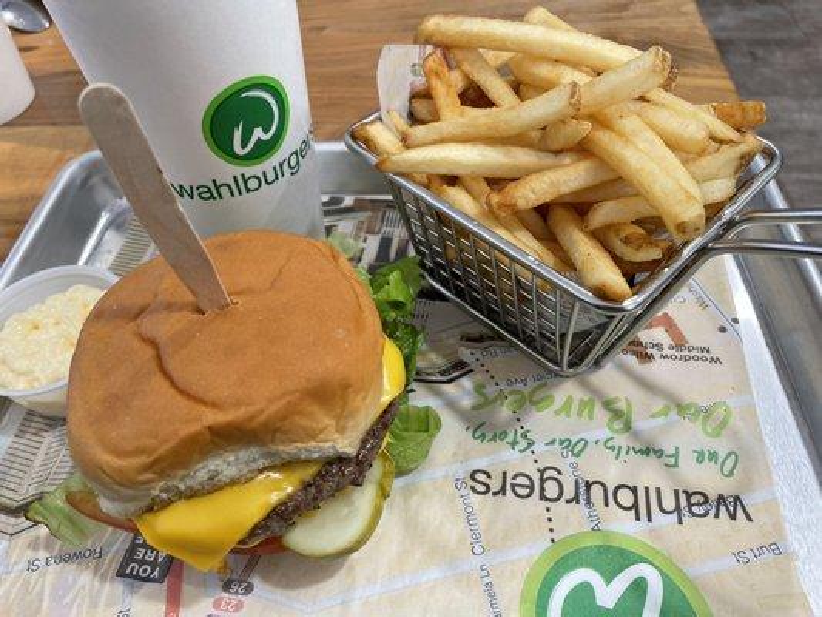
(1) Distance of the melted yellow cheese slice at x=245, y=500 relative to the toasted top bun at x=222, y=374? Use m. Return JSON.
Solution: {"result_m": 0.040}
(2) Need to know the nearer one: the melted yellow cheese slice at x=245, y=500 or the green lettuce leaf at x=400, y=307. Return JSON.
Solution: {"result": "melted yellow cheese slice"}
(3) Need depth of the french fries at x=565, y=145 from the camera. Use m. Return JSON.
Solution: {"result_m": 0.306}
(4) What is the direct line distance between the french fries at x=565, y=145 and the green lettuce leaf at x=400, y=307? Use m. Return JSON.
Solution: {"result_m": 0.091}
